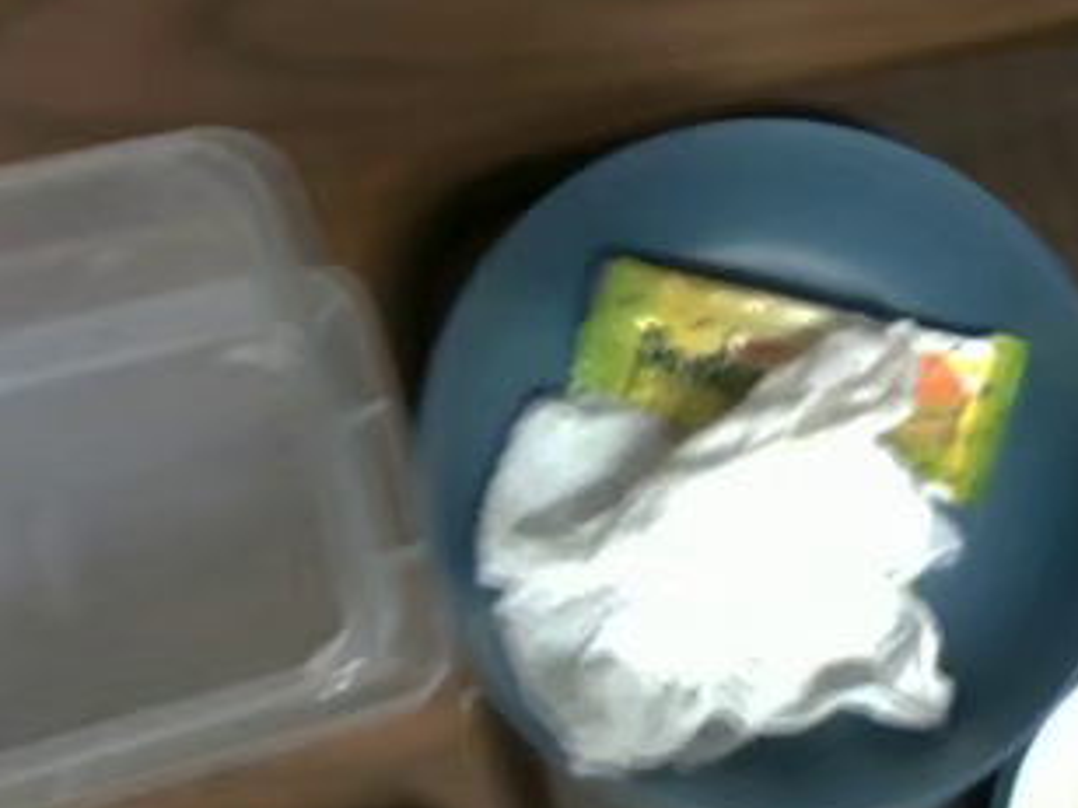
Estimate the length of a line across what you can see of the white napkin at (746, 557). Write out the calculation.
True span ≈ 13.3 cm
Edge pixels: (495, 611), (943, 515)
Apparent span = √((943 − 495)² + (611 − 515)²) = 458 px
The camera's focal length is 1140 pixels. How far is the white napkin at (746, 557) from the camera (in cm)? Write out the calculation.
Distance from the camera = focal length × true span ÷ apparent span = 1140 × 13.3 ÷ 458 = 33.1 cm
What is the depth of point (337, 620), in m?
0.343
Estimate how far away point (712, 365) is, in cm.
34.5
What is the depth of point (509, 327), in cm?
32.6
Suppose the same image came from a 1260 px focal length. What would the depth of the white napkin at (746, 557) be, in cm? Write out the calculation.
Distance from the camera = focal length × true span ÷ apparent span = 1260 × 13.3 ÷ 458 = 36.6 cm
